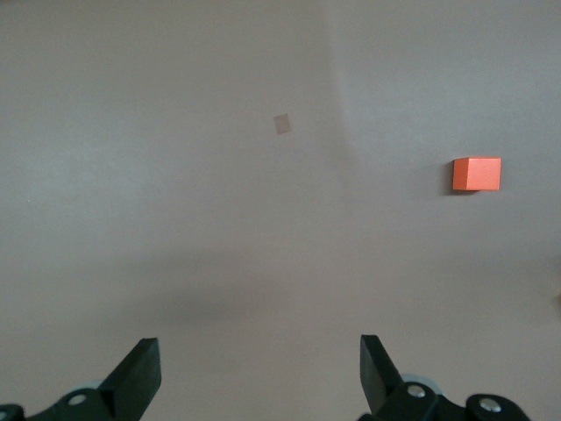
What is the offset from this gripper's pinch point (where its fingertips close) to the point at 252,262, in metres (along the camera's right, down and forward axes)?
(-0.041, 0.019, 0.412)

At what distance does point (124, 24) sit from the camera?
54.4cm

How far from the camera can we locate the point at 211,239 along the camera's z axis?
575mm

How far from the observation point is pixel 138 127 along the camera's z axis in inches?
22.07

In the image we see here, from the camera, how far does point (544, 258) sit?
0.557 meters

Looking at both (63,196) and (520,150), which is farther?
(63,196)

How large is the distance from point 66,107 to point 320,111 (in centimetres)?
42.3

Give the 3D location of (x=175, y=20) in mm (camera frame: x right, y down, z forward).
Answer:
(-173, -311, 540)

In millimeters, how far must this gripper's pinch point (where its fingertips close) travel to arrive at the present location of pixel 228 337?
462

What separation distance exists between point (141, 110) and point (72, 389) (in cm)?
51.9

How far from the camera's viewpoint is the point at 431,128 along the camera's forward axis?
1.779 feet

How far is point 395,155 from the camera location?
1.801ft

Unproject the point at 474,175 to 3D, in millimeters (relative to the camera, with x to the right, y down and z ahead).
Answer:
(284, -57, 502)

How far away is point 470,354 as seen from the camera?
0.578 m

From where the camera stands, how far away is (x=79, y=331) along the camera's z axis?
0.603m

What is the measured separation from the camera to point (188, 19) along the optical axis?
0.539 meters

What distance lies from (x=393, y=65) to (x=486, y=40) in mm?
148

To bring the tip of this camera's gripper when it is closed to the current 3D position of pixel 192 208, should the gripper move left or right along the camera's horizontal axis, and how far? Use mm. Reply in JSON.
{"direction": "left", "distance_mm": 143}

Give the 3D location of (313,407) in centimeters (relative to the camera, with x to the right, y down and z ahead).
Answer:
(5.3, 34.3, 60.0)

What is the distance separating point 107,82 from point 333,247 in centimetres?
46.3

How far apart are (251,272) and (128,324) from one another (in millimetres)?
241

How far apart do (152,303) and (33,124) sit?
363 mm

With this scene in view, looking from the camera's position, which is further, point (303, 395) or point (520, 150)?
point (303, 395)

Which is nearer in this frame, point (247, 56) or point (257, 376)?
point (247, 56)

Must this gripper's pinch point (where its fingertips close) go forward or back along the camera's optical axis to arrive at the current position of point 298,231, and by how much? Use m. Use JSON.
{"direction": "forward", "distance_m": 0.404}
